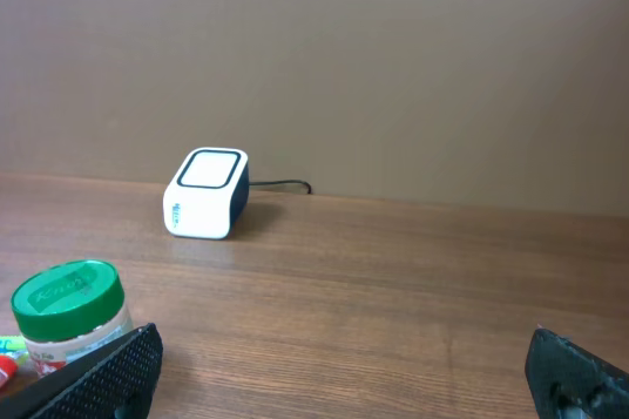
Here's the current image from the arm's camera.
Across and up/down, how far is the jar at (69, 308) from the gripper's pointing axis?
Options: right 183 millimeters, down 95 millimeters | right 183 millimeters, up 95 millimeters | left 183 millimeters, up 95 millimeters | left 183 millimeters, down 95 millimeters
left 183 millimeters, down 95 millimeters
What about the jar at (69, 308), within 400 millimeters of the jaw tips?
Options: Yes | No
Yes
